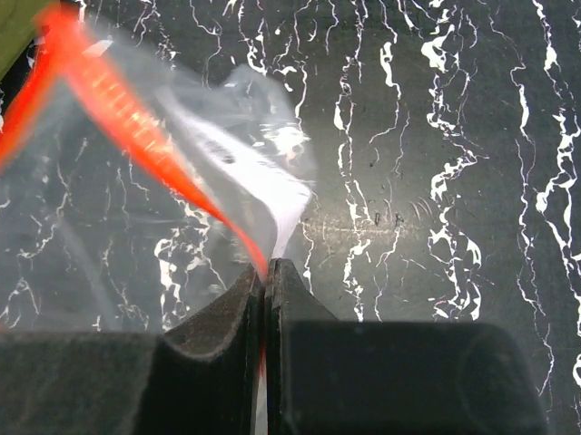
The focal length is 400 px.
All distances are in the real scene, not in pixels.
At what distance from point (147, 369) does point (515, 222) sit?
434 millimetres

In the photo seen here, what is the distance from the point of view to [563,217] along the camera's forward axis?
1.302ft

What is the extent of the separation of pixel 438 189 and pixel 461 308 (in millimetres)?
120

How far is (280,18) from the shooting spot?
438 mm

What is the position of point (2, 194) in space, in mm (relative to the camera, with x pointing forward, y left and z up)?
(409, 303, 24)

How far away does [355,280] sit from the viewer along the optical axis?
1.279 feet

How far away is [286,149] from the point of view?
0.41m

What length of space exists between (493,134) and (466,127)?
0.03 m

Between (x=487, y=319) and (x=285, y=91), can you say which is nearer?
(x=487, y=319)

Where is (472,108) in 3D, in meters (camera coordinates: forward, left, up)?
(0.418, -0.193, 0.116)

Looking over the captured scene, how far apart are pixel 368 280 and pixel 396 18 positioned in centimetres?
29.0

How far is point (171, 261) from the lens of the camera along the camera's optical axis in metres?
0.40

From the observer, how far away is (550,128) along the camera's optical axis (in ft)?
1.35

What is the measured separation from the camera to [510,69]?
424 mm

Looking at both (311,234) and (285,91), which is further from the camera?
(285,91)

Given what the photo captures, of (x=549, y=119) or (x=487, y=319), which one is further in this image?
(x=549, y=119)

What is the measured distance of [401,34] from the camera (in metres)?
0.43
